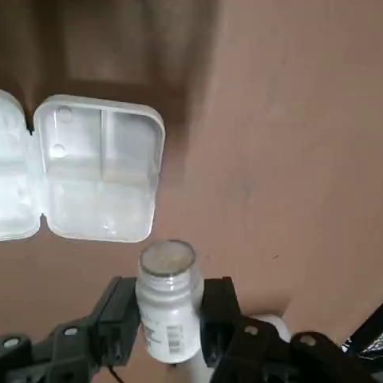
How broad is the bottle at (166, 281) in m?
Approximately 0.025 m.
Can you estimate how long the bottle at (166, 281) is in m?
Approximately 0.054 m.
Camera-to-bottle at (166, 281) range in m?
Approximately 0.113 m.
